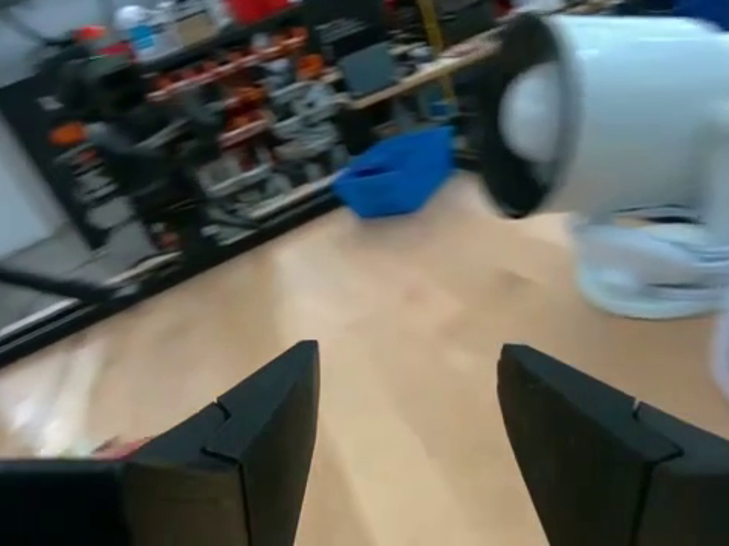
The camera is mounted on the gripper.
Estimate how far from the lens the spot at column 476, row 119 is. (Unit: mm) 320
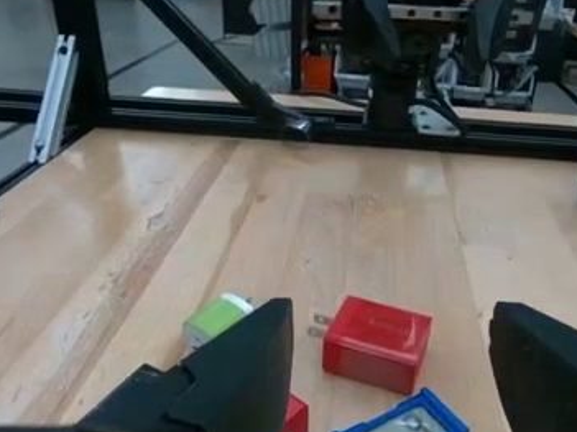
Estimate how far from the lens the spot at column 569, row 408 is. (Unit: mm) 71
